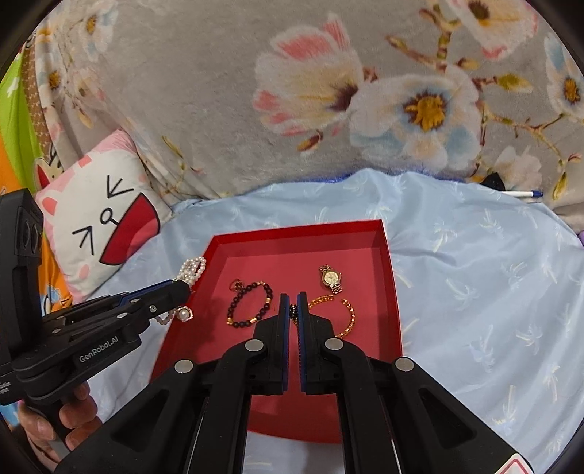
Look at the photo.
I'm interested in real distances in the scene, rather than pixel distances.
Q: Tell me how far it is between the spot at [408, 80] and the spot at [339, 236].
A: 0.242 m.
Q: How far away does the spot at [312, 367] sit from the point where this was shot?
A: 0.070 m.
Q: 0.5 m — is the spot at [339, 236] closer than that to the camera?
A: Yes.
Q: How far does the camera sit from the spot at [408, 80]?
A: 0.211 m.
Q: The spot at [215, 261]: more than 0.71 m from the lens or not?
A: No.
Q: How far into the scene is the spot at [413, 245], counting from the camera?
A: 0.264 m.
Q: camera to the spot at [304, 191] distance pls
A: 0.401 m.
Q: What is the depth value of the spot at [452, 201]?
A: 0.276 m.
